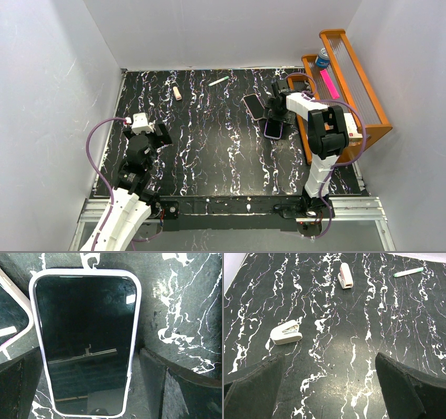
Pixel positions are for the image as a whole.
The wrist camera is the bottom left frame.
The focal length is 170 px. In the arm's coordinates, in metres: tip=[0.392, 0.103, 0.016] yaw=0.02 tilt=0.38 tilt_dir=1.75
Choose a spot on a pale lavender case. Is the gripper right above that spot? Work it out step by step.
Pale lavender case: pixel (86, 341)
Spot straight below the gripper: (91, 350)
Error right in the picture: about -0.003 m
Error up in the picture: about 0.015 m
Picture right, in the arm's axes = (cos(yaw), sin(yaw)) = (cos(0.02), sin(0.02)) = (1.000, 0.020)
Picture up, in the arm's axes = (-sin(yaw), cos(yaw)) = (-0.020, 1.000)
Move = error right * picture right + error up * picture up = -0.003 * (1.000, 0.020) + 0.015 * (-0.020, 1.000) = (-0.003, 0.015) m
New position = tip + move = (0.392, 0.103) + (-0.003, 0.015) = (0.389, 0.118) m
Distance to move = sqrt((-0.003)^2 + 0.015^2) = 0.015 m
Lined up (within 0.02 m)? 0.015 < 0.02, so yes
